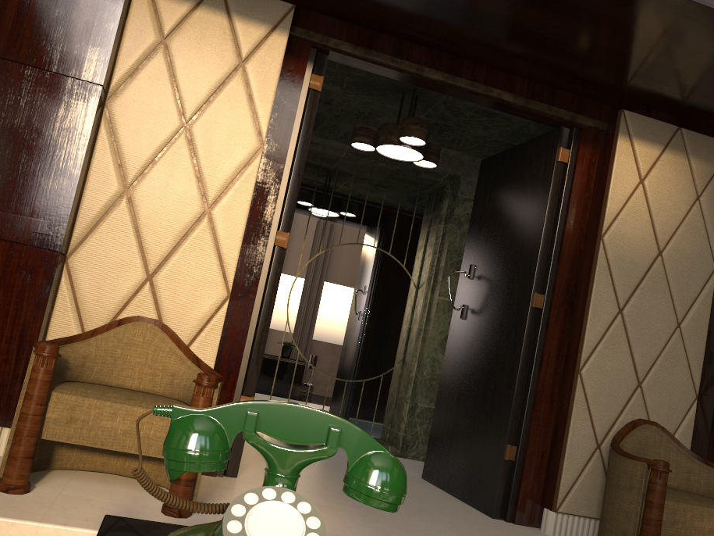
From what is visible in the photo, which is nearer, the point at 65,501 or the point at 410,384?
the point at 65,501

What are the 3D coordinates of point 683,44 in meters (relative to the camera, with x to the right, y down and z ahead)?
(1.20, -0.82, 2.57)

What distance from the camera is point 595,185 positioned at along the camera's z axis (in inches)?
124

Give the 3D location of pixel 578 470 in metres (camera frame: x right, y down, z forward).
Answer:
(0.93, 0.85, 2.90)

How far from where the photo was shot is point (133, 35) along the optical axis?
2.58m

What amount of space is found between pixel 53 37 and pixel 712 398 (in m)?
2.99

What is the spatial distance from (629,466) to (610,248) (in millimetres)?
946

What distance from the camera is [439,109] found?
3946 mm

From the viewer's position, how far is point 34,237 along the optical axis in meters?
2.36

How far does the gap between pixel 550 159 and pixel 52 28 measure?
2.14 metres

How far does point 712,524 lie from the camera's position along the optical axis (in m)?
2.50

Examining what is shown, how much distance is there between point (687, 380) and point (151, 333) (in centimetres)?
229

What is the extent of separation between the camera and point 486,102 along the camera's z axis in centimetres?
311

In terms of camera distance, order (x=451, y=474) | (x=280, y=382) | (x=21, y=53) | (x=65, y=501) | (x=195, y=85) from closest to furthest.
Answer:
(x=65, y=501), (x=21, y=53), (x=195, y=85), (x=451, y=474), (x=280, y=382)

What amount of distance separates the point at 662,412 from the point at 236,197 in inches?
80.3

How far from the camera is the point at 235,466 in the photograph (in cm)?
273

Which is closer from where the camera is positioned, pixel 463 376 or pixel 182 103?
pixel 182 103

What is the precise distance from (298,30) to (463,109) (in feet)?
4.34

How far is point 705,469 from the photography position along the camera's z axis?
2788mm

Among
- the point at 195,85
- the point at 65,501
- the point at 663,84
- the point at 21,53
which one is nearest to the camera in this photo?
the point at 65,501

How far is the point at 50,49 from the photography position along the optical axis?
2.42 metres

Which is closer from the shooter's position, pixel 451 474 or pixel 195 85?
pixel 195 85

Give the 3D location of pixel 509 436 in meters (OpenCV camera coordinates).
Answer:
(0.67, 0.74, 3.02)
